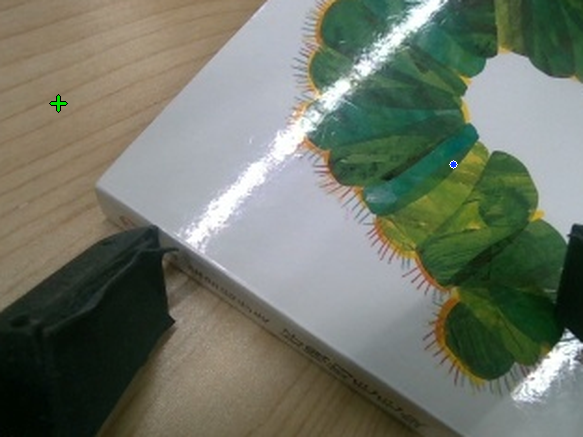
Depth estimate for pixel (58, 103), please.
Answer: 122 millimeters
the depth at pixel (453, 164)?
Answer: 96 millimeters
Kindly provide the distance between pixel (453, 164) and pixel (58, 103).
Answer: 113 millimeters
